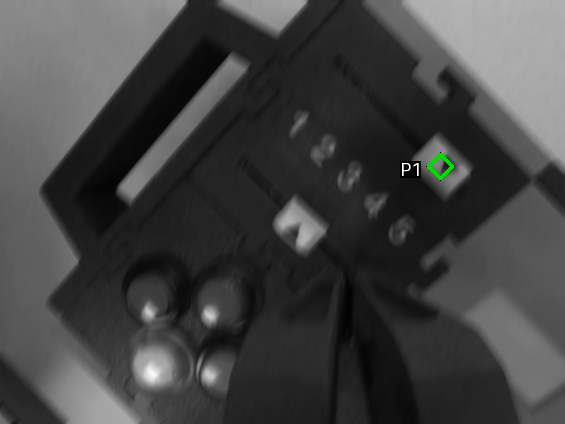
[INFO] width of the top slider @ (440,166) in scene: 1.9 cm.
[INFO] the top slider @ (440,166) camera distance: 13.2 cm.
